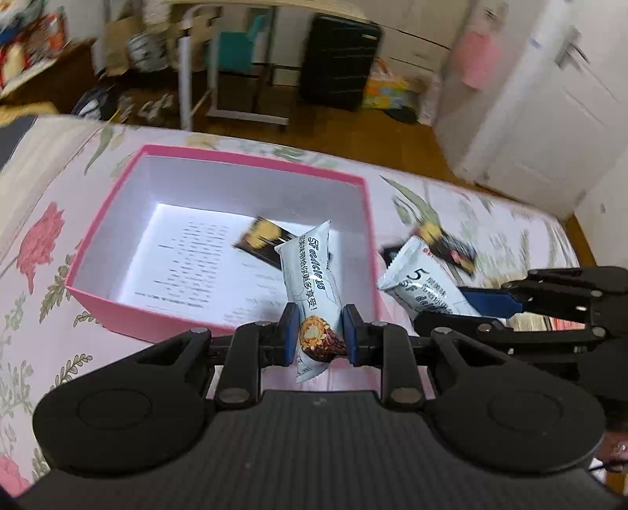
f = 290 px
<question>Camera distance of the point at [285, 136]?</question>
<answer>1.28 m</answer>
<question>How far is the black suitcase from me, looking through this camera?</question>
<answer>1.31 m</answer>
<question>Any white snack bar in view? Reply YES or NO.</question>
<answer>YES</answer>
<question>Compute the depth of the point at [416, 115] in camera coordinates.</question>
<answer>1.70 m</answer>
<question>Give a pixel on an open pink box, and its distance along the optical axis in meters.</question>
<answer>[98, 219], 0.25 m</answer>
